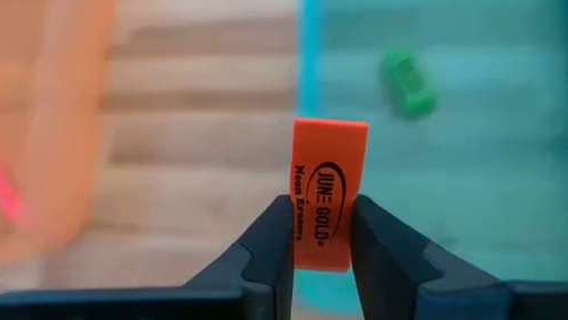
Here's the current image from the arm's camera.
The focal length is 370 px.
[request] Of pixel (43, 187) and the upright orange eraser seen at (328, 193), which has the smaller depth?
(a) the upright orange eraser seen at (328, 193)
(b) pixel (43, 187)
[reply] (a)
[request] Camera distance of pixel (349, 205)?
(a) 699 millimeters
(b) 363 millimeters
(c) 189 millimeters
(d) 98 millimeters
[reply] (d)
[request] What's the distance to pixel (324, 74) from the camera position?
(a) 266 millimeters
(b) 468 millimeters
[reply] (a)
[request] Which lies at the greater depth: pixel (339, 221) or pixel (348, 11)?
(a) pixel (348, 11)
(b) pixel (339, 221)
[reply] (a)
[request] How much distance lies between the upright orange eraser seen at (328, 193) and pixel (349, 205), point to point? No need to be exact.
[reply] 7 millimeters
